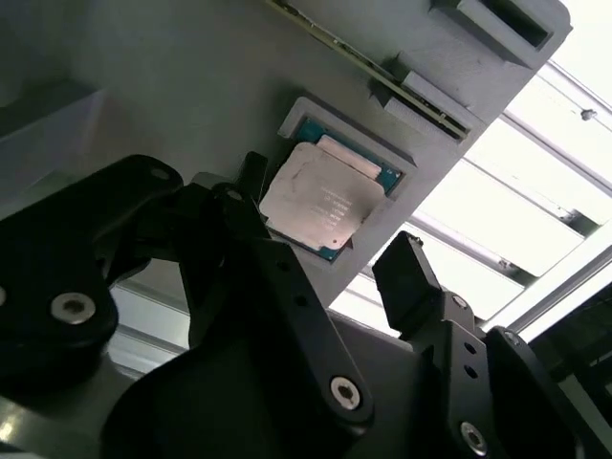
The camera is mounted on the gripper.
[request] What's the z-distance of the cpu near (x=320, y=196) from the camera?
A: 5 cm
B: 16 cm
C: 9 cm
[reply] B: 16 cm
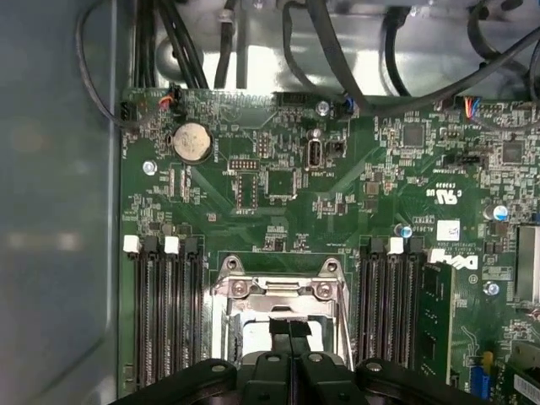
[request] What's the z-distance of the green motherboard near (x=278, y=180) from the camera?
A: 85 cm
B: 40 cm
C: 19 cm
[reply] C: 19 cm
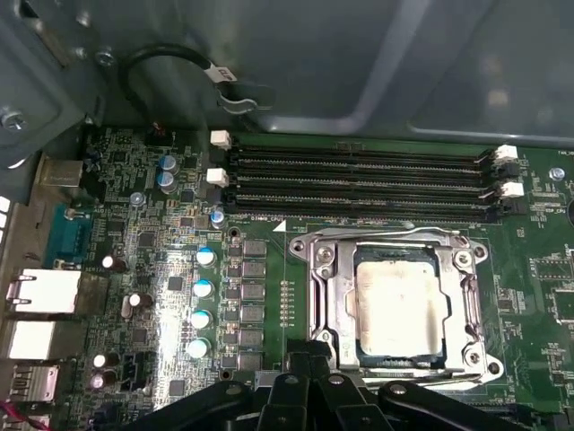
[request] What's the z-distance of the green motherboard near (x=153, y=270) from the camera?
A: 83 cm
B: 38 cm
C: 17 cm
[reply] C: 17 cm
